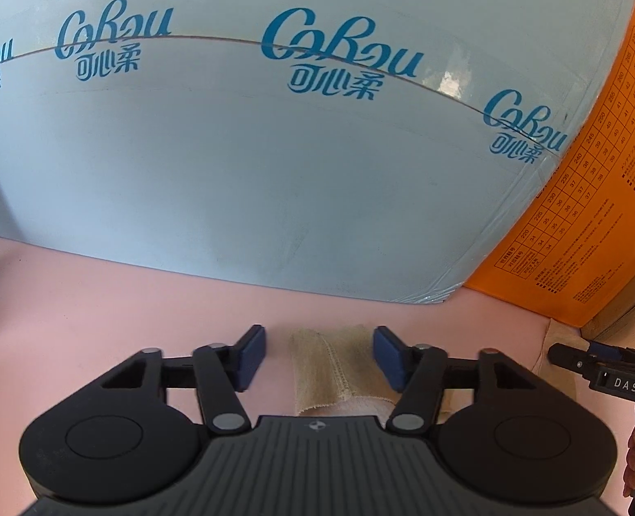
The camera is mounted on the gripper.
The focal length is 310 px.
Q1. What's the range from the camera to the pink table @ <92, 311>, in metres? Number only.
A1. 0.146

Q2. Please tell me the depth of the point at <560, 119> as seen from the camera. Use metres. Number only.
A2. 0.098

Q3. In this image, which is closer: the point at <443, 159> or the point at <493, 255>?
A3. point at <443, 159>

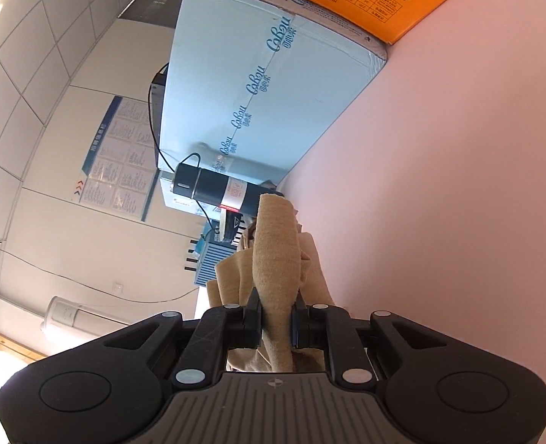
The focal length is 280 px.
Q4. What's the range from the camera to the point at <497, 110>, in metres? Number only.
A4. 0.154

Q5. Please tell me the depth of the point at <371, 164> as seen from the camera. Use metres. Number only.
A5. 0.315

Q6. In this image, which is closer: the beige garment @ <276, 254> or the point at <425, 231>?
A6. beige garment @ <276, 254>

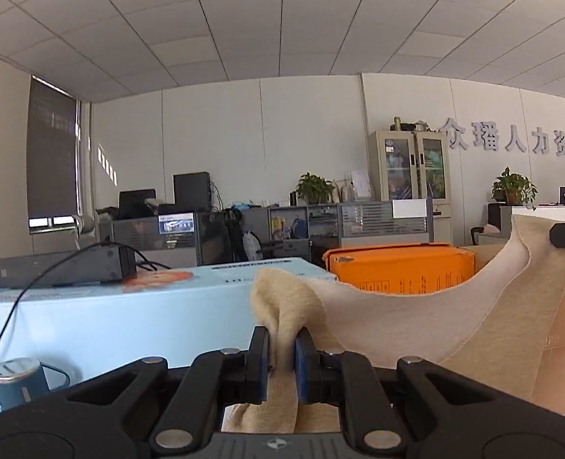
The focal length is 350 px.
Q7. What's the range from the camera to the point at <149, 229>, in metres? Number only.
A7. 2.354

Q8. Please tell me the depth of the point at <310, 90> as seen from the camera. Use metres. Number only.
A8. 3.951

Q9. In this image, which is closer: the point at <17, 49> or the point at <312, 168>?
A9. point at <17, 49>

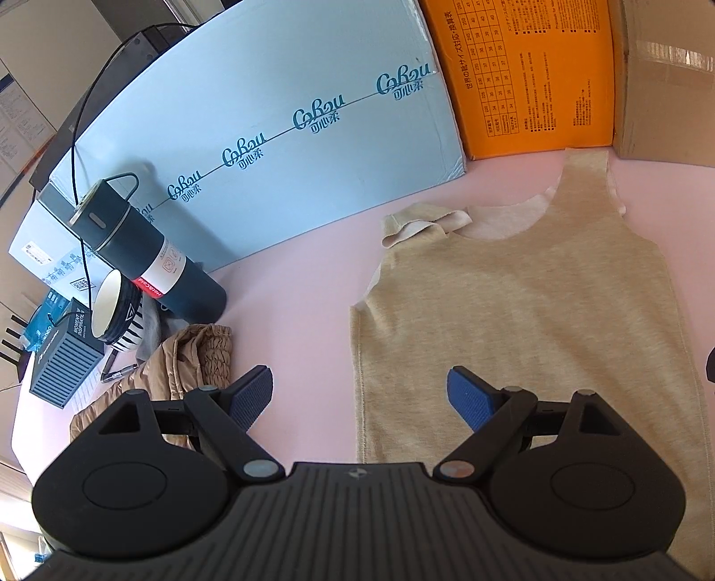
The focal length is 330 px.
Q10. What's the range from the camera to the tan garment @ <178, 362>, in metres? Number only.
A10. 0.316

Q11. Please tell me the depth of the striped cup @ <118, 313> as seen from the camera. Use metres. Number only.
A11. 0.392

